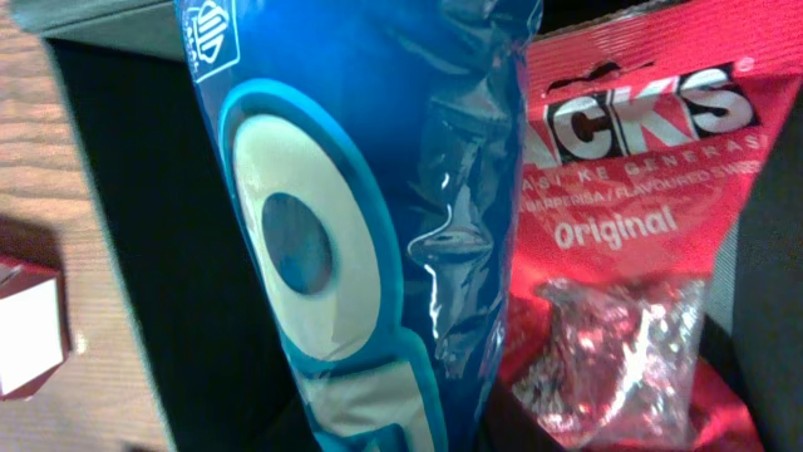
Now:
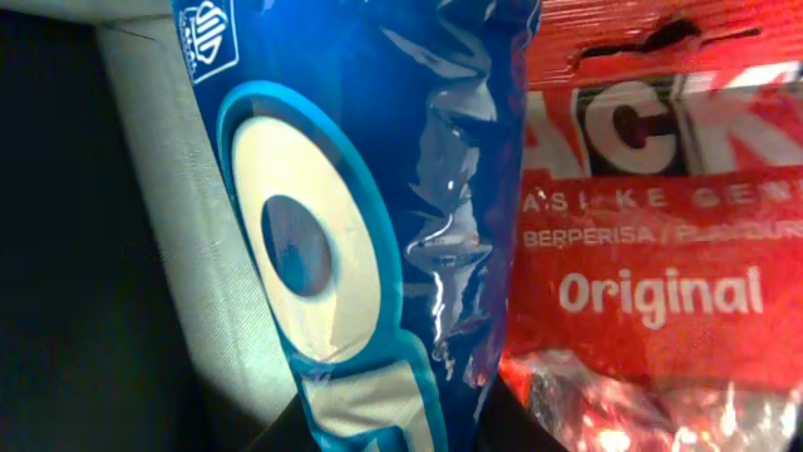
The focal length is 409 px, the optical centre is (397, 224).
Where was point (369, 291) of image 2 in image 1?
moved
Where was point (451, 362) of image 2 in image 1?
moved
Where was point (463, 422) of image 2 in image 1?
on the gripper
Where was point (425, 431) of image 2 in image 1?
moved
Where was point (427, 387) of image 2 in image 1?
moved
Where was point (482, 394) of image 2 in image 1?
on the gripper
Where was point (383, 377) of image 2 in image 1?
moved
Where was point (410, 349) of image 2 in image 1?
moved
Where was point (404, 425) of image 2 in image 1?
moved
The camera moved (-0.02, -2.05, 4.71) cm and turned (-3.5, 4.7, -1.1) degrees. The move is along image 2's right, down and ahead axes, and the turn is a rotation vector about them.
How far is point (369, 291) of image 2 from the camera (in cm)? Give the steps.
Match in image 1: it moved, so can't triangulate
Depth by eye ≈ 5.6 cm
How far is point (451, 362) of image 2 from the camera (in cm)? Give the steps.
Match in image 1: it moved, so can't triangulate
Depth by eye ≈ 5.8 cm
